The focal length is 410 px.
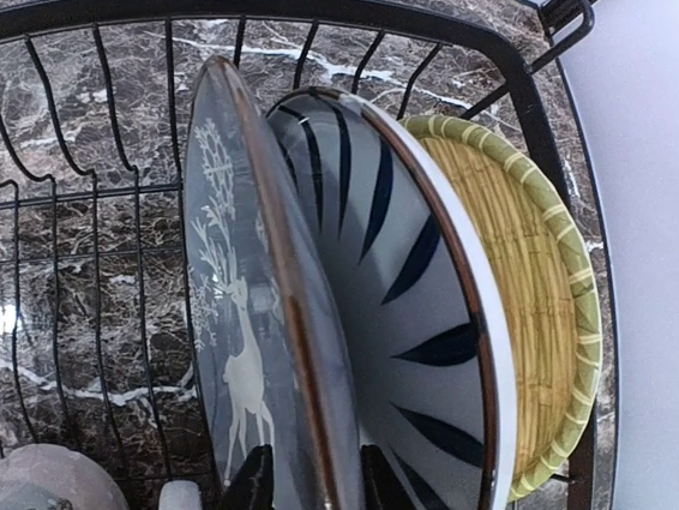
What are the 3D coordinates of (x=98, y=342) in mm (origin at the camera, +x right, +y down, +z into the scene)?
(-145, 54, 216)

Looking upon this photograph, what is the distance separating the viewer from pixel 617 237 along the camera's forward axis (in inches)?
16.34

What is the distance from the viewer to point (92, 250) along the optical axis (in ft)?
0.733

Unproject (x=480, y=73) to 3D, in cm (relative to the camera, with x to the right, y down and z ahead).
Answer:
(13.5, -17.0, 34.8)

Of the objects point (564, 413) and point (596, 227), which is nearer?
point (564, 413)

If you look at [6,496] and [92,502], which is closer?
[6,496]

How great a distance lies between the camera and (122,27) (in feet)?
0.815

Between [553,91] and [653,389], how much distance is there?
0.348 m

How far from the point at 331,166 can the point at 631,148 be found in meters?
0.436

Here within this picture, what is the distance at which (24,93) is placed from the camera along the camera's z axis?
0.715 ft

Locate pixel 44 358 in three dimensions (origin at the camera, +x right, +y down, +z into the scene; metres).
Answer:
(-0.181, 0.064, 0.202)

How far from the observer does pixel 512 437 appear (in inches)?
2.68

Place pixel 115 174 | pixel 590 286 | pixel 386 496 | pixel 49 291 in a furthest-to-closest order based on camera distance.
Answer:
pixel 115 174 → pixel 49 291 → pixel 590 286 → pixel 386 496

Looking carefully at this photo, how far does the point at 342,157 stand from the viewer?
128 millimetres

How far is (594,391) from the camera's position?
0.344 ft

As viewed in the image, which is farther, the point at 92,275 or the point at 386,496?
the point at 92,275

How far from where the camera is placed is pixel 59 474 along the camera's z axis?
14.7 centimetres

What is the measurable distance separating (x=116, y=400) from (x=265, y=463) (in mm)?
184

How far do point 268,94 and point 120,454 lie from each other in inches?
10.32

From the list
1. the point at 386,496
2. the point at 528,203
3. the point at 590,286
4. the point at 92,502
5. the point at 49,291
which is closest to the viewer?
the point at 386,496

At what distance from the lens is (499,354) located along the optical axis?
0.068 meters

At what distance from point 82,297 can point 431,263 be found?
0.218 metres

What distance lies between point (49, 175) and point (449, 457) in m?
0.271
